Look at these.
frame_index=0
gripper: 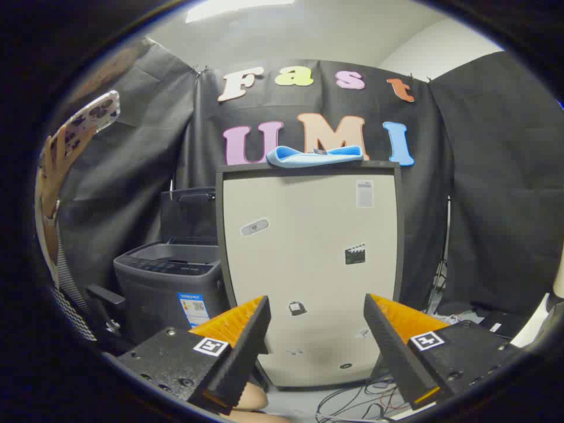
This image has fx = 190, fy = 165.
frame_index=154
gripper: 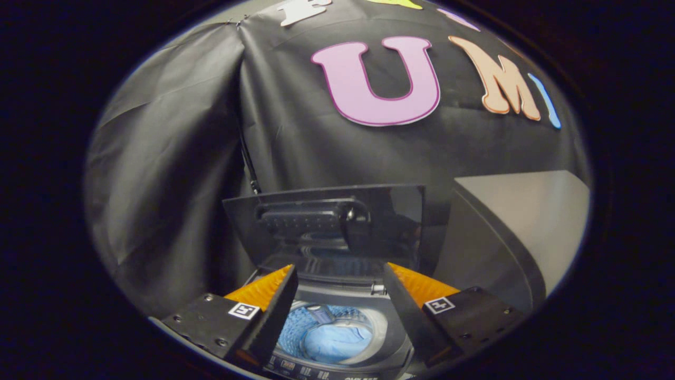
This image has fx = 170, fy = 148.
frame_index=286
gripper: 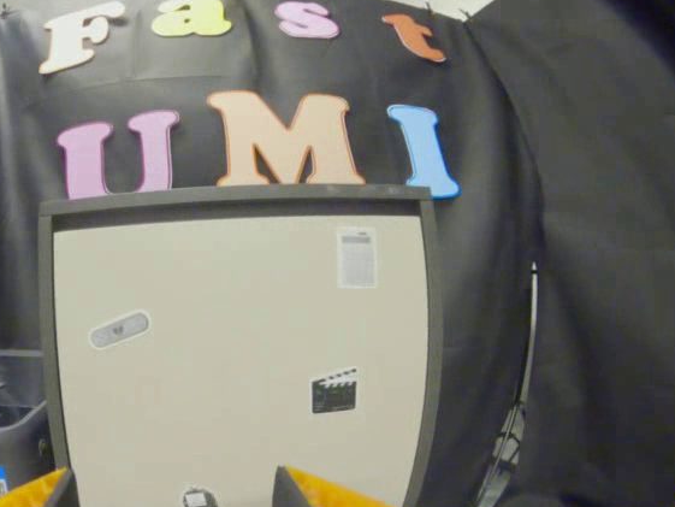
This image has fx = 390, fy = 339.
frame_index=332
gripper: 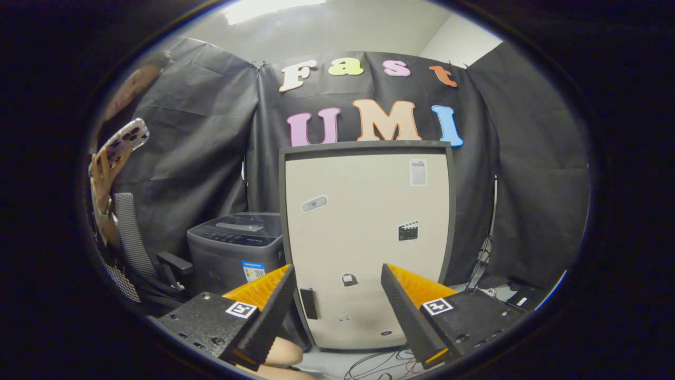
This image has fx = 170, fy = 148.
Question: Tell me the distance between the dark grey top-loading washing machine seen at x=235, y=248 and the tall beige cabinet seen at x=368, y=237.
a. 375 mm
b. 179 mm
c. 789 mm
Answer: a.

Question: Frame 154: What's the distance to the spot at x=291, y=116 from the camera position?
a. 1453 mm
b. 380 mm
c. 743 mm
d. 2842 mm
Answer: b.

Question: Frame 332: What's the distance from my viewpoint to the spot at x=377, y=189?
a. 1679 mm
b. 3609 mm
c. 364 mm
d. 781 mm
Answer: c.

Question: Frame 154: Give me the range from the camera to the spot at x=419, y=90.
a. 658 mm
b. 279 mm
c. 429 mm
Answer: b.

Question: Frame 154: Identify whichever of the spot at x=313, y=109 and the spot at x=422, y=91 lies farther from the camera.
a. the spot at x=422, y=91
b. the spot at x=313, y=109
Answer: b.

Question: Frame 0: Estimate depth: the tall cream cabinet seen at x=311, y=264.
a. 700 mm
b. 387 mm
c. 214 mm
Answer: b.

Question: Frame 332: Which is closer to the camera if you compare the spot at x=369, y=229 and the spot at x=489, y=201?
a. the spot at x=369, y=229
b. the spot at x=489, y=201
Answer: a.

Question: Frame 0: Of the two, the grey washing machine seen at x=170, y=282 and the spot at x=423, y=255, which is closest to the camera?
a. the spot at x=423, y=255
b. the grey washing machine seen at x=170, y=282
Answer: b.

